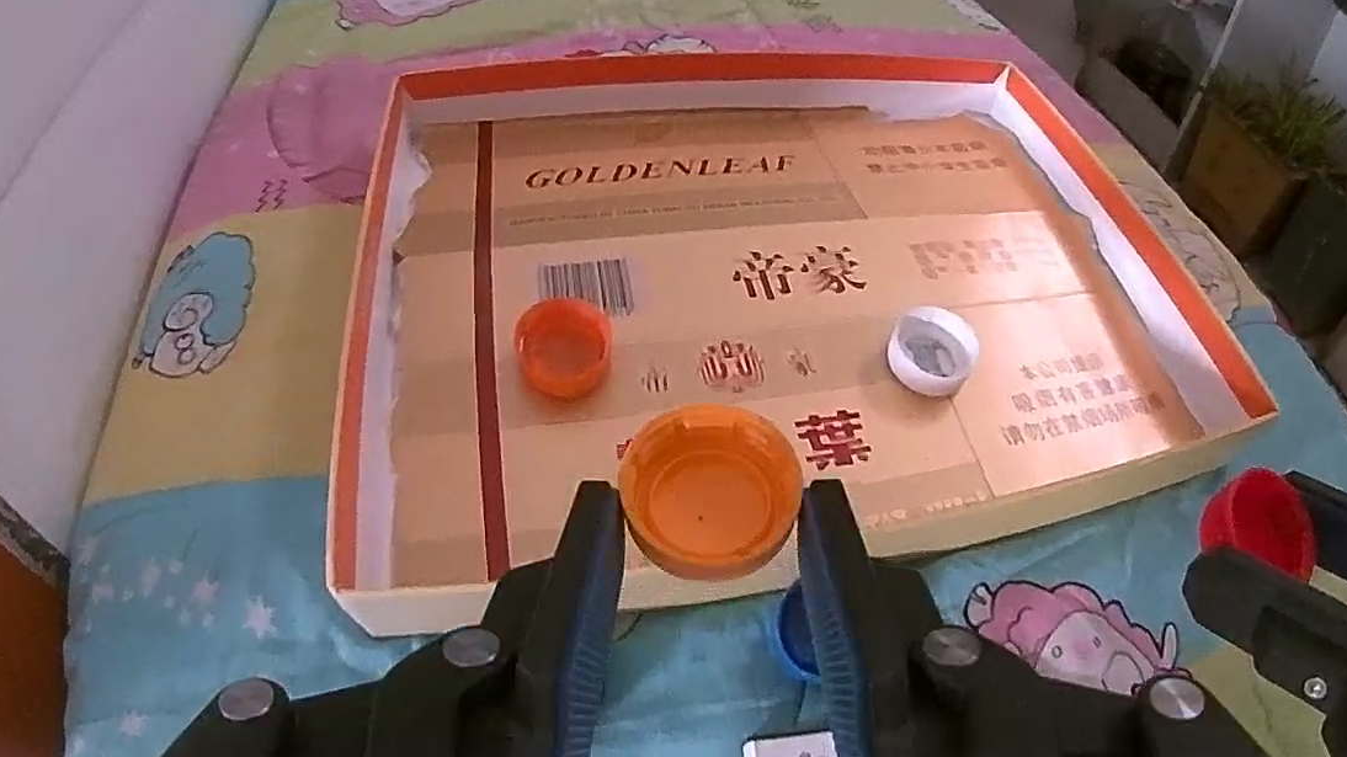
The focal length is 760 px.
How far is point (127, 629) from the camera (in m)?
0.155
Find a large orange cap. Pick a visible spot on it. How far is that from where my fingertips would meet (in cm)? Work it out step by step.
Where the fingertips would meet: at (713, 503), depth ≈ 13.1 cm
Large orange cap: at (712, 483), depth ≈ 12.8 cm
Ahead = object depth - fingertip depth = 12.8 - 13.1 = -0.3 cm
Right of the fingertips ≈ 0.0 cm
Down from the fingertips ≈ -0.4 cm
Distance = √(ahead² + right² + down²) = √((-0.3)² + 0.0² + (-0.4)²) = 0.5 cm
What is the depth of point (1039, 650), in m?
0.185
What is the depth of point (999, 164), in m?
0.343
